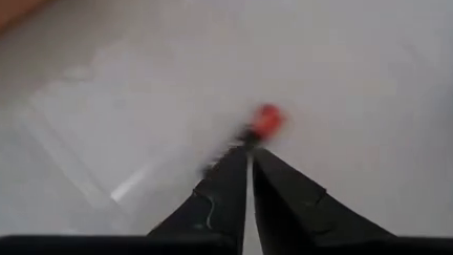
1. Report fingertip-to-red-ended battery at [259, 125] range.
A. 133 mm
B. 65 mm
B. 65 mm
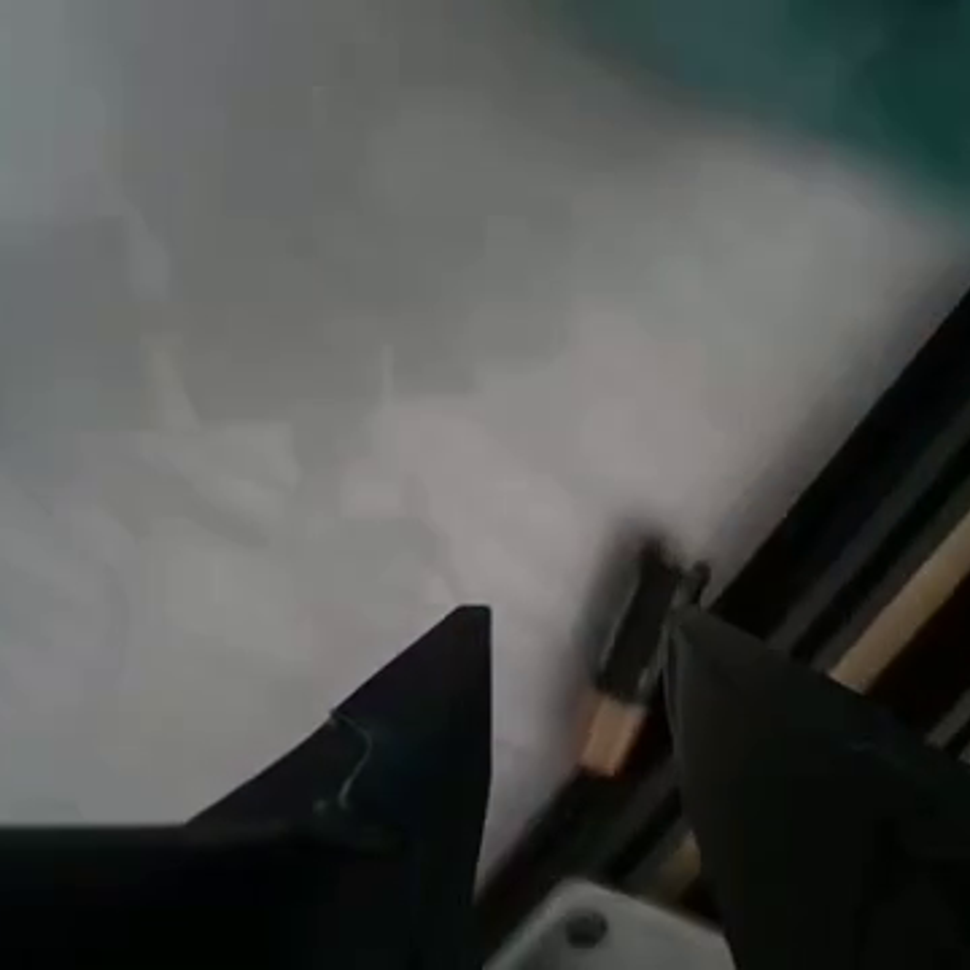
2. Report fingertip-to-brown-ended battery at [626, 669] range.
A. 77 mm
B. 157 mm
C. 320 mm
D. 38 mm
A. 77 mm
